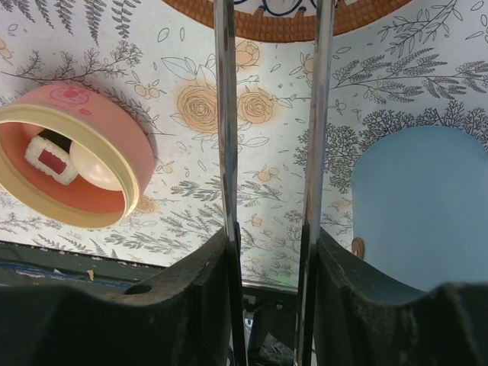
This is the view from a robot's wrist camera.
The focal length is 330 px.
How far must I push the gripper forward so the fingertips line up with the white egg at column 91, row 168?
A. 87 mm B. 53 mm
A
Estimate how far the salmon-pink bowl at column 62, row 108 sits to the left or right of the gripper tips.
A. 142 mm to the right B. 142 mm to the left
B
Looking down from my wrist, is the white egg at column 91, row 168 off to my left?
A. Yes B. No
A
